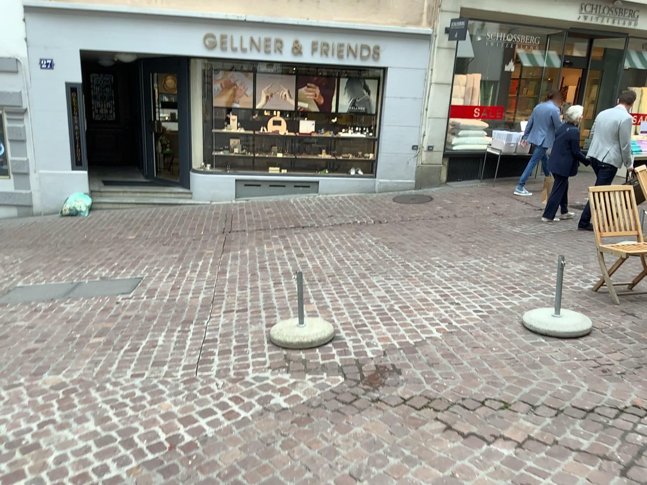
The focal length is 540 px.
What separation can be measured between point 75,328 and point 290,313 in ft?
5.52

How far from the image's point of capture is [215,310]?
14.6ft

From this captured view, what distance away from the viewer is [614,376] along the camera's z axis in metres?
3.11

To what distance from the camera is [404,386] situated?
3.07m

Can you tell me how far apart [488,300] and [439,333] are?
0.84m

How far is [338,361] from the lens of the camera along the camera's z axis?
3418 mm

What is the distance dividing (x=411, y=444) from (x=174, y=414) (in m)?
1.25

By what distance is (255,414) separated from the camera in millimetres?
2834

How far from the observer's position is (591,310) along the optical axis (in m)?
4.14

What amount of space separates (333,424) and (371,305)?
175cm

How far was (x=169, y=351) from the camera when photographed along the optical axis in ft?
12.1

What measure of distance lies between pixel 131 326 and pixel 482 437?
2.80 meters

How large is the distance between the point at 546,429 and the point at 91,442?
7.24 feet

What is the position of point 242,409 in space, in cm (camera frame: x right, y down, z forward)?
(-40, 89, 288)

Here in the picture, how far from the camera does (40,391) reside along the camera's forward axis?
10.4 feet

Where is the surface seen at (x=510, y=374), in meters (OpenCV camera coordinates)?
(1.13, 0.77, 3.17)

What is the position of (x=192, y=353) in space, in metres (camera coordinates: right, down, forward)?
(-0.85, 0.75, 3.63)

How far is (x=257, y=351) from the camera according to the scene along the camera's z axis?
3.62 m
